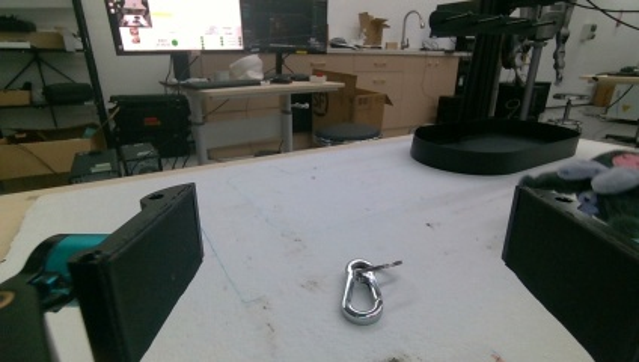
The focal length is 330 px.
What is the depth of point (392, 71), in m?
2.98
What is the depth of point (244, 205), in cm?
32.3
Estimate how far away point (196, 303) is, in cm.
19.5
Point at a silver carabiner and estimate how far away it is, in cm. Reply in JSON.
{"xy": [362, 317], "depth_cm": 18.1}
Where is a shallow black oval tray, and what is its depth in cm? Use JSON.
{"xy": [513, 154], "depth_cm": 39.9}
